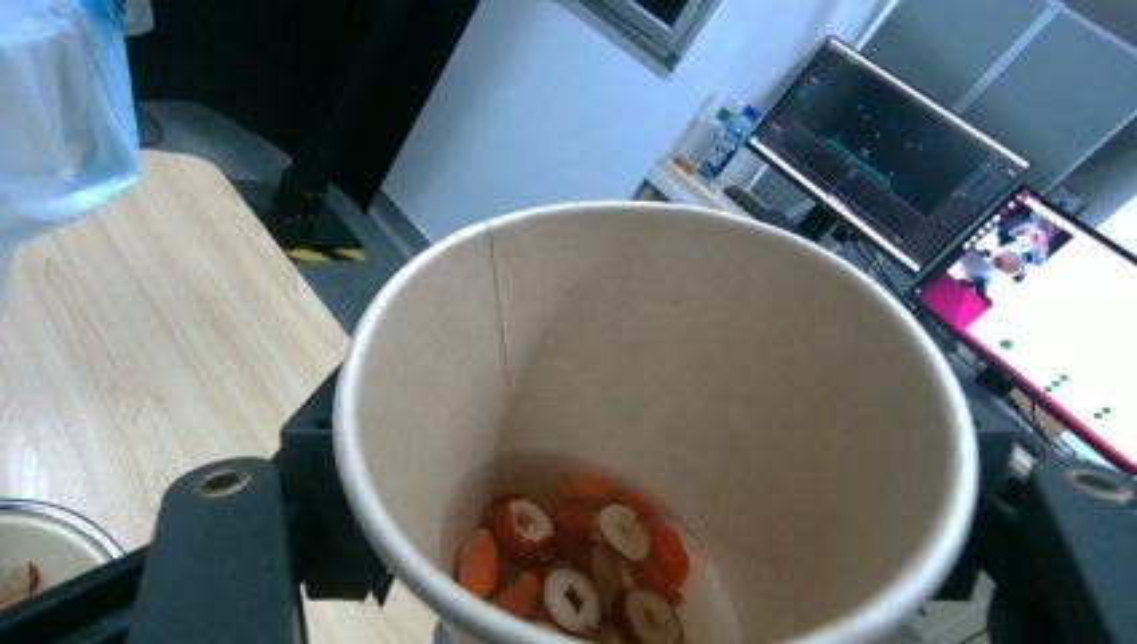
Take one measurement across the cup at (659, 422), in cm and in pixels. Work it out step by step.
True size ≈ 7.3 cm
Edges: (333, 422), (969, 422)
Size in pixels = 969 - 333 = 636 px
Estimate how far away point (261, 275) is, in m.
0.530
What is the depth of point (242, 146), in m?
1.752
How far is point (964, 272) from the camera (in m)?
1.456
